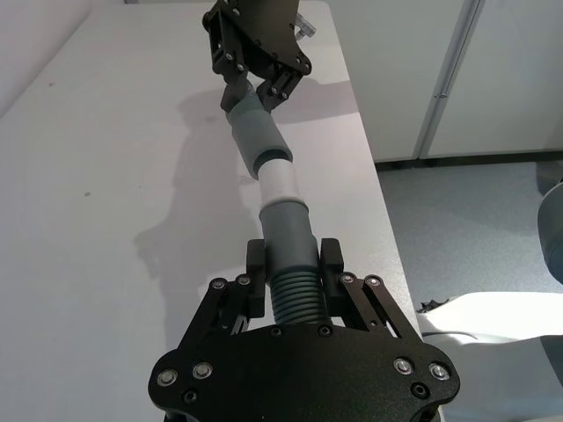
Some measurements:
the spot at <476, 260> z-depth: 1.001 meters.
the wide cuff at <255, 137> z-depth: 0.213 meters.
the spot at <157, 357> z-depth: 0.242 meters.
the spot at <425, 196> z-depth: 1.164 meters.
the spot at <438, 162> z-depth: 1.275 meters.
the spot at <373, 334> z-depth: 0.123 meters.
